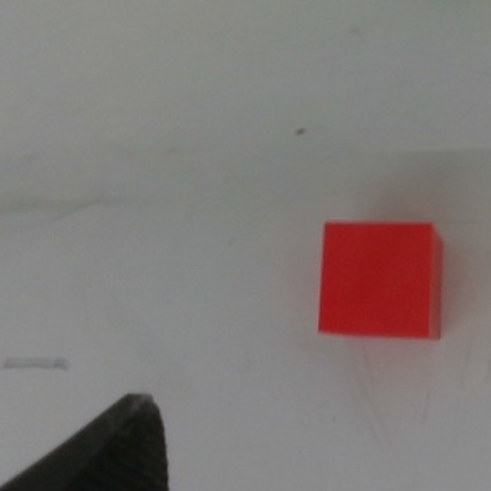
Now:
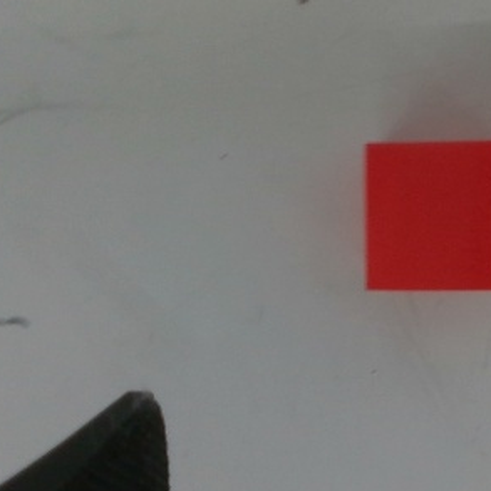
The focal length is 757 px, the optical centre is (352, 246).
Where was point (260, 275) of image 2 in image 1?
[250, 335]
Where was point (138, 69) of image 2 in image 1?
[176, 176]
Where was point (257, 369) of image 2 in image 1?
[240, 412]
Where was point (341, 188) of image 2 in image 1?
[317, 269]
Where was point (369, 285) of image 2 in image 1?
[320, 328]
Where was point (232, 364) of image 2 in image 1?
[221, 407]
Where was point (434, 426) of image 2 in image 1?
[381, 469]
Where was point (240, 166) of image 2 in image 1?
[243, 250]
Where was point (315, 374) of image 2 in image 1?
[287, 419]
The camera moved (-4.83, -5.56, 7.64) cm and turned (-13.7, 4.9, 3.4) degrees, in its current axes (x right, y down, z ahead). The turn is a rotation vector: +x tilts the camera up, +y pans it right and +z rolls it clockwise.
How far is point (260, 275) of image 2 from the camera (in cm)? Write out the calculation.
Match in image 1: (250, 335)
Lens distortion: small
Corrected for the turn = (250, 335) rotated by (13.7, -4.9, -3.4) degrees = (183, 161)
Disparity in y = 161 - 275 = -114 px
Pixels from centre = 161 - 246 = -85 px
Depth = (focal length × move down - pixels from centre × move ahead) / disparity = (757 × (-5.56) - (-85) × 7.64) / (-114) = (-4208.92 - (-649.4)) / (-114) = -3559.52 / (-114) = 31.2 cm
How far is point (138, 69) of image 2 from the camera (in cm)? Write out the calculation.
Match in image 1: (176, 176)
Lens distortion: small
Corrected for the turn = (176, 176) rotated by (13.7, -4.9, -3.4) degrees = (85, -5)
Disparity in y = -5 - 69 = -74 px
Pixels from centre = -5 - 246 = -251 px
Depth = (focal length × move down - pixels from centre × move ahead) / disparity = (757 × (-5.56) - (-251) × 7.64) / (-74) = (-4208.92 - (-1917.64)) / (-74) = -2291.28 / (-74) = 31.0 cm
